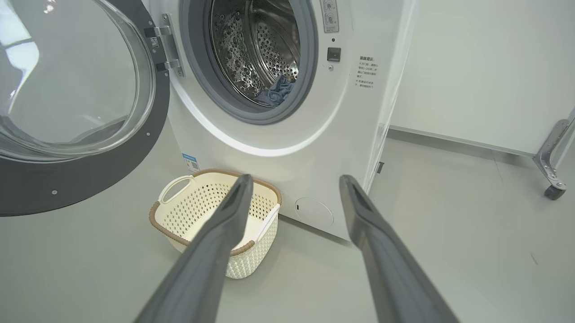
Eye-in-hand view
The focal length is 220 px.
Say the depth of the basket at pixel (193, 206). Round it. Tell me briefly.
The distance between the lens and the basket at pixel (193, 206) is 68 cm.
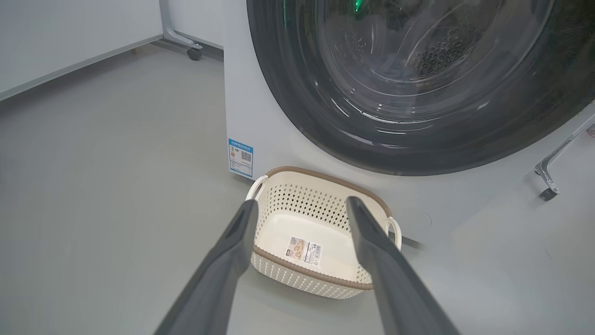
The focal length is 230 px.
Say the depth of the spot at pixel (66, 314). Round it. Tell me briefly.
The distance between the lens and the spot at pixel (66, 314) is 33 cm.
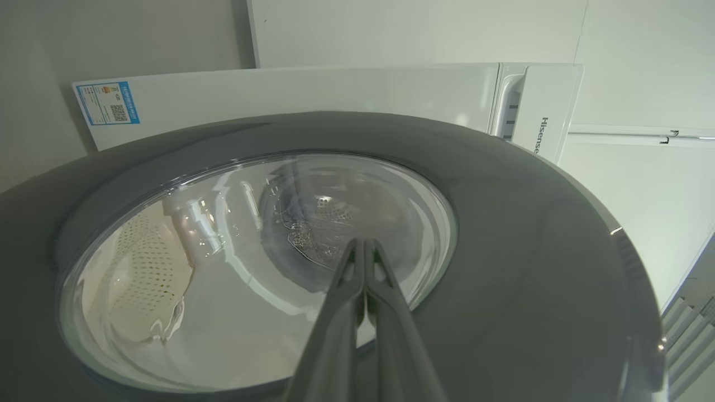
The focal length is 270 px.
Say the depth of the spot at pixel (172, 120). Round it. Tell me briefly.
The distance between the lens and the spot at pixel (172, 120) is 42 cm.
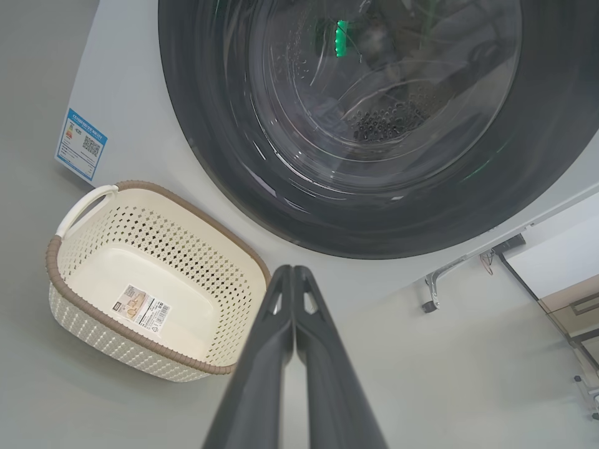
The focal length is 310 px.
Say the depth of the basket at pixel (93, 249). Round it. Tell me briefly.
The distance between the lens and the basket at pixel (93, 249) is 46 cm.
